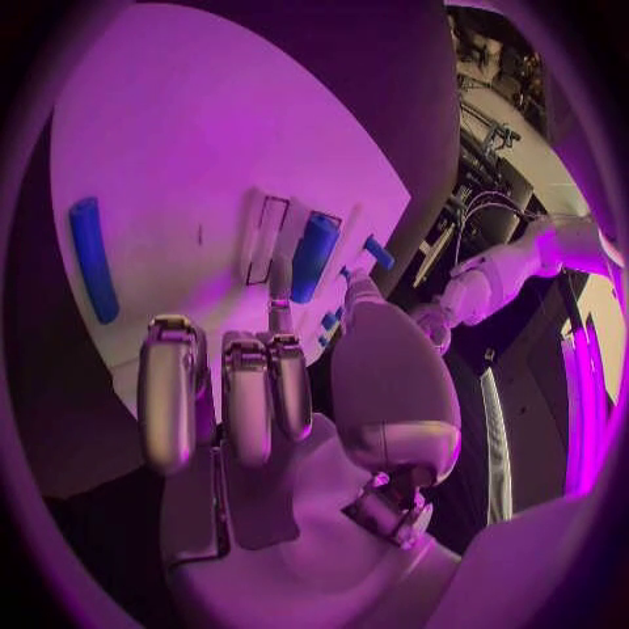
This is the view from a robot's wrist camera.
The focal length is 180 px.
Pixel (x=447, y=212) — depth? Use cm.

About 116 centimeters.

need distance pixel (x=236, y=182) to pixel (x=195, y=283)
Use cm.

Somewhere around 6 centimeters.

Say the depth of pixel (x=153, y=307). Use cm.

Looks like 9 centimeters.

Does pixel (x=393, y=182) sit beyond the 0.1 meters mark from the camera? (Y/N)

Y

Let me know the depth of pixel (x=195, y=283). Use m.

Close to 0.10 meters.

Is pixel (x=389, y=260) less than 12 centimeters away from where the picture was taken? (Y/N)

N

